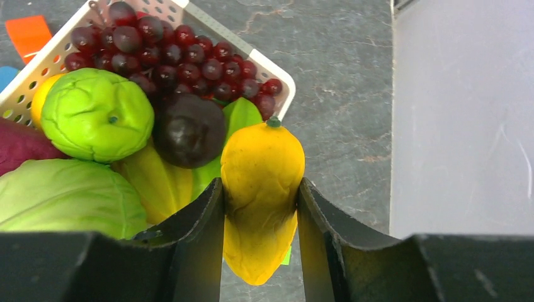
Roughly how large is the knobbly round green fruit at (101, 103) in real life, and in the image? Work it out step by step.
True span ≈ 5.9 cm
Edge pixels: (83, 159), (112, 73)
Span in the image = √((112 - 83)² + (159 - 73)²) = 91 px
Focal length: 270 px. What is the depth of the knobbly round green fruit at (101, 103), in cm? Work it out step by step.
Distance = focal length × true span / span in the image = 270 × 5.9 / 91 = 17.5 cm
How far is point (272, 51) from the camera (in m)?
0.40
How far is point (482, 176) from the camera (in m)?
0.36
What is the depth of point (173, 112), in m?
0.21
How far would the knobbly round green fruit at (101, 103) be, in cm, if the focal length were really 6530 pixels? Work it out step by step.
Distance = focal length × true span / span in the image = 6530 × 5.9 / 91 = 423.4 cm
